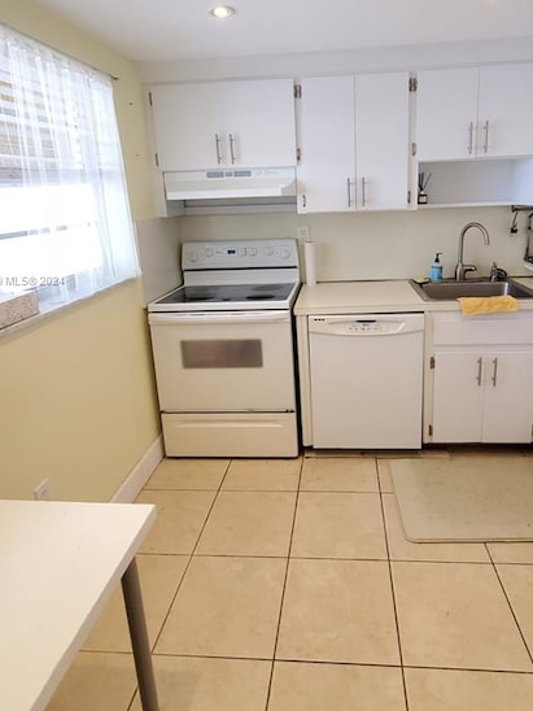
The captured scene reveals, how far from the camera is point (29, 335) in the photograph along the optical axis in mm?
1645

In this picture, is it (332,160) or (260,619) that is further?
(332,160)

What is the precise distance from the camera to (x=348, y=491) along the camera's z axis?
234 centimetres

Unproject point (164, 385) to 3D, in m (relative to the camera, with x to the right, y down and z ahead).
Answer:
(-0.58, 0.14, 2.60)

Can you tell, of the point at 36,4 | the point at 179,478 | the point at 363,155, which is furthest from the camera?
the point at 179,478

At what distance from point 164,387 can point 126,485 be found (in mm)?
536

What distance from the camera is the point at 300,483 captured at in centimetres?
244

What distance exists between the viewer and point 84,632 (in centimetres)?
92

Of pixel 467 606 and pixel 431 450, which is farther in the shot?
pixel 431 450

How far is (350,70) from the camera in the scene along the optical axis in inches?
80.9

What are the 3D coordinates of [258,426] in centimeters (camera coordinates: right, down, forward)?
(-3, 38, 259)

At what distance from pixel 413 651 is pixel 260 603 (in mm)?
580

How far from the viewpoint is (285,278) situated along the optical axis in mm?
2757

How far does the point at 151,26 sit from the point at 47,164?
813 mm

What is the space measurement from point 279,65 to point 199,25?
1.84ft

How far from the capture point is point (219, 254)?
110 inches

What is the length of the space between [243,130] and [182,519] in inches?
83.4

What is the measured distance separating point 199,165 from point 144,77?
58cm

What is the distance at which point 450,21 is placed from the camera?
1639 mm

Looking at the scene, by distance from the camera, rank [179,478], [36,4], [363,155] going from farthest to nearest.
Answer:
[179,478], [363,155], [36,4]

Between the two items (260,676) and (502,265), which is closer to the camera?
(260,676)

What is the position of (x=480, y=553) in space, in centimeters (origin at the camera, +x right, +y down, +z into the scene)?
(95, 83, 190)

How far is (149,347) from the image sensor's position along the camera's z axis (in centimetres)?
255
